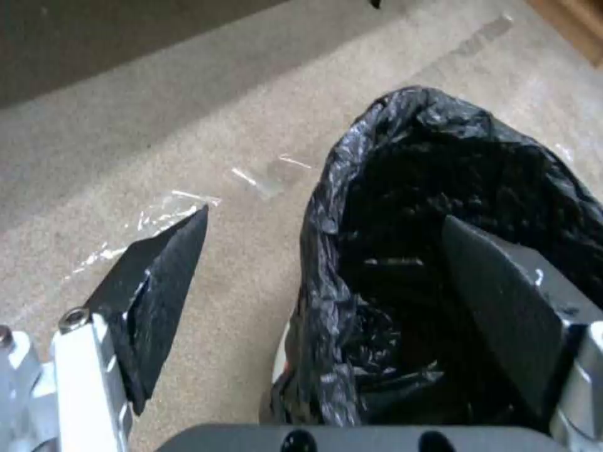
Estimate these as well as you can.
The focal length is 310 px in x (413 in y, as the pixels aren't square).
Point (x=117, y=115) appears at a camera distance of 47 cm.
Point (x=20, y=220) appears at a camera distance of 38 cm.
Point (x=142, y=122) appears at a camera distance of 48 cm.
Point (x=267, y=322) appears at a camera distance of 42 cm.
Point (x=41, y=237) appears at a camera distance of 38 cm.
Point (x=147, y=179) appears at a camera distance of 45 cm.
